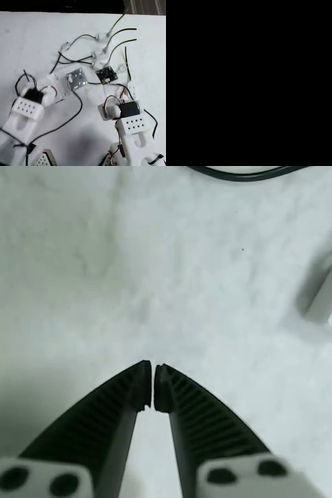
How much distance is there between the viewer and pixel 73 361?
7.12 inches

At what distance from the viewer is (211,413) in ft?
0.331

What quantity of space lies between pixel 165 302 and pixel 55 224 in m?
0.072

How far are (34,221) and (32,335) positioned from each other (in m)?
0.062

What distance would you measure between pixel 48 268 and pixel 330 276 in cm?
15.7

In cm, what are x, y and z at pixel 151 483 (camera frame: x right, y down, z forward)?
(-0.9, 9.3, 19.3)

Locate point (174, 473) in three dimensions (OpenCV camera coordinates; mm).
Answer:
(5, 87, 192)

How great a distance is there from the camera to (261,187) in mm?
171

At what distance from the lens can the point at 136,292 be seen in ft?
0.580

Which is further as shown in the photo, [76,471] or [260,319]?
[260,319]

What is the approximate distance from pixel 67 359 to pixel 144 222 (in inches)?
3.49

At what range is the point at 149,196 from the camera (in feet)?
0.557

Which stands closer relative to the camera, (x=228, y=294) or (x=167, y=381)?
(x=167, y=381)

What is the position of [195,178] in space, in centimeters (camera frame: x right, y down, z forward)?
(1.6, -8.3, 16.9)

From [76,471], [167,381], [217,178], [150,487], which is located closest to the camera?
[76,471]

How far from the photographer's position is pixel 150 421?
188 millimetres

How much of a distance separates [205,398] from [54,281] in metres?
0.112

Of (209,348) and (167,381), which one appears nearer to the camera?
(167,381)

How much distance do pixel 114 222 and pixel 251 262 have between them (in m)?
0.079

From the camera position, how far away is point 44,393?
0.600 ft

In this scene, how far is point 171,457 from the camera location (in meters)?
0.191

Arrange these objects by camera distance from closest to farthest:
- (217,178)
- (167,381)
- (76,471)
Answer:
(76,471) → (167,381) → (217,178)

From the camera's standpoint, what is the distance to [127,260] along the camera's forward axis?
0.174m
